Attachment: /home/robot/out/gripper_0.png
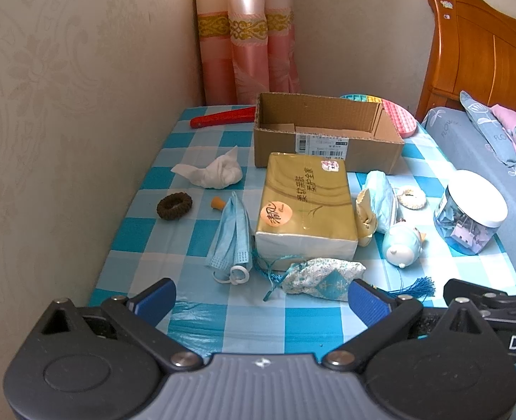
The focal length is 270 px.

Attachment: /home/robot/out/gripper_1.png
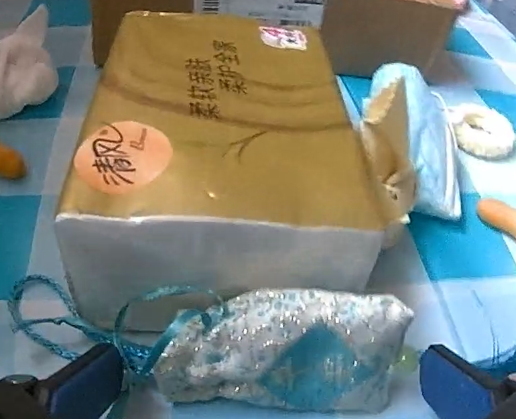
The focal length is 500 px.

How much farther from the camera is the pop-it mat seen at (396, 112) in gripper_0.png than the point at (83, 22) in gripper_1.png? 21.6 centimetres
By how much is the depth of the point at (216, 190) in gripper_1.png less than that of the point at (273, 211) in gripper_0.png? 11.1 centimetres
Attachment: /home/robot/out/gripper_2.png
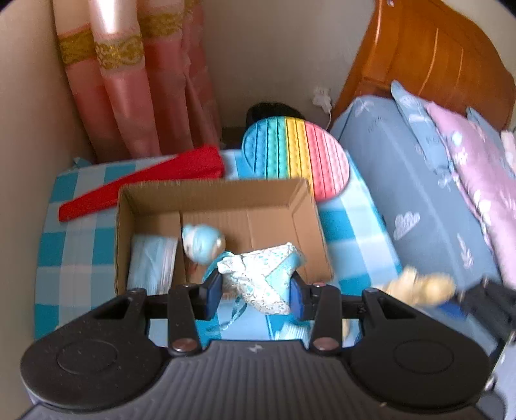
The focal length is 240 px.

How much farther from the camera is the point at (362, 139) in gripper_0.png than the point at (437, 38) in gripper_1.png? 5.0 centimetres
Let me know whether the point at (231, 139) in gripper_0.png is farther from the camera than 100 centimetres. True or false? false
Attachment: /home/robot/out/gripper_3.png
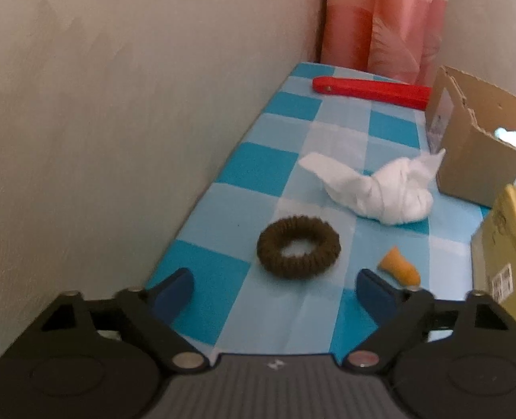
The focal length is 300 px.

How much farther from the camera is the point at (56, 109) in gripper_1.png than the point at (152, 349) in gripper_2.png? 19.3 centimetres
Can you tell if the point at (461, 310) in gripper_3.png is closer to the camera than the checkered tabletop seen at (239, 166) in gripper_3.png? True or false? true
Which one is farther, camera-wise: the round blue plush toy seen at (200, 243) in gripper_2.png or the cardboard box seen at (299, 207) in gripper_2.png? the cardboard box
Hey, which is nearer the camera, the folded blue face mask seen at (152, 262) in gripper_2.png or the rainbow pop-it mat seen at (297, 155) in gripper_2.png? the folded blue face mask
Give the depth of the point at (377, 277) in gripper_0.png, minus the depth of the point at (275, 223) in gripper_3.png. 8.2 centimetres
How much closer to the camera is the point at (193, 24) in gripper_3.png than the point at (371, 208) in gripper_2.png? 24.6 centimetres
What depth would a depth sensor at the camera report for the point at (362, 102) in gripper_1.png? ~28.5 centimetres
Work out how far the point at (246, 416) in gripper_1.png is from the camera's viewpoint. ~15.2 centimetres
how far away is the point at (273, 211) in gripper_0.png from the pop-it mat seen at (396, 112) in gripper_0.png ~48.7 centimetres
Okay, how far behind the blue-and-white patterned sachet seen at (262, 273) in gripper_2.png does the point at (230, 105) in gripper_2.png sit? ~89.2 centimetres
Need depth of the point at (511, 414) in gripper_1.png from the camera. ~7.5 centimetres
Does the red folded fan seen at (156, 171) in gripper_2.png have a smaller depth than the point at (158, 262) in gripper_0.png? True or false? false
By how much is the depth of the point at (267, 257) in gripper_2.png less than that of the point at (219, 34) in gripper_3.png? 3.0 centimetres
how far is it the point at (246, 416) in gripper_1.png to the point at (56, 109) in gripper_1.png ~18.8 centimetres
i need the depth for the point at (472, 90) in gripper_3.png ~24.0 centimetres
